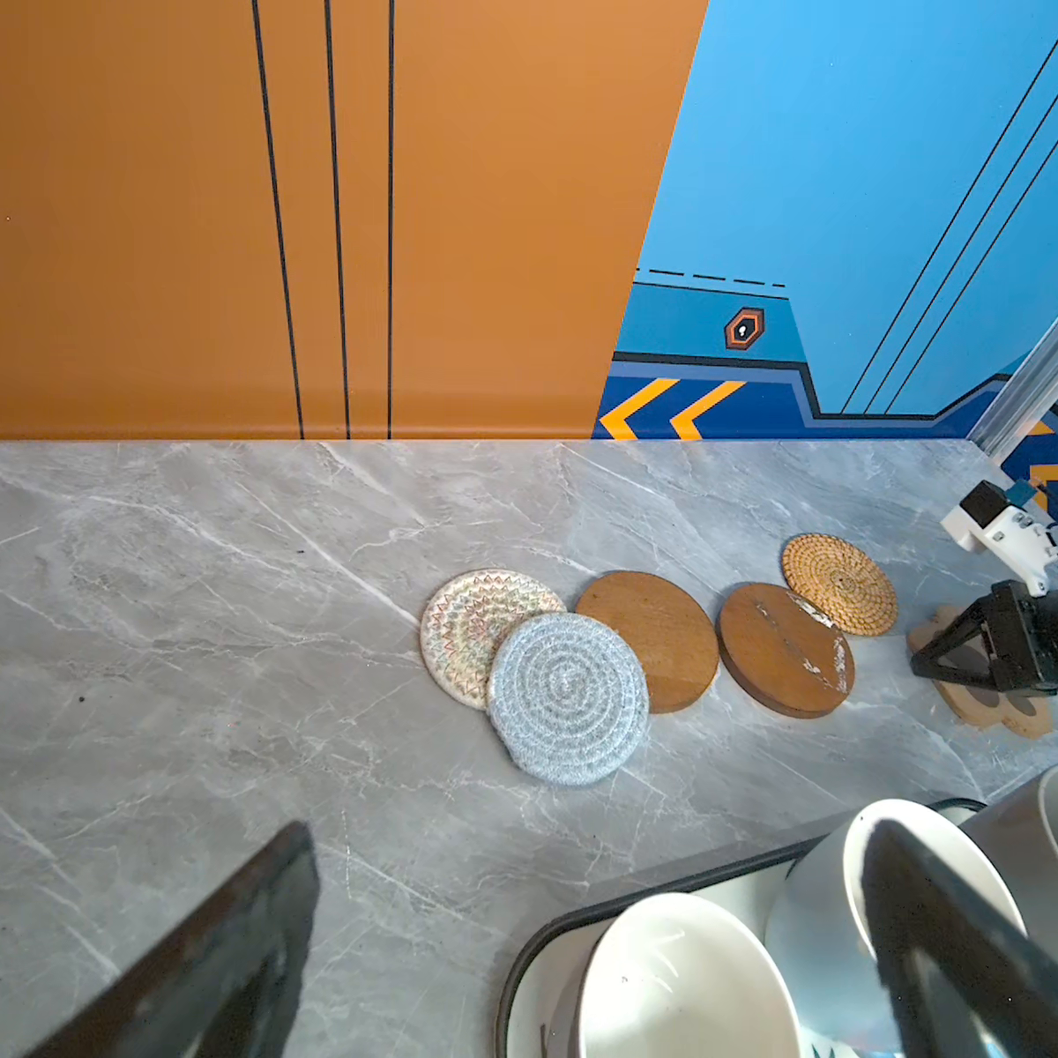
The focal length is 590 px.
To pick up the grey-blue woven coaster, how wide is it across?
roughly 103 mm
Please give distance of the cream woven round @ (487, 600) from the wooden disc @ (640, 604).
roughly 115 mm
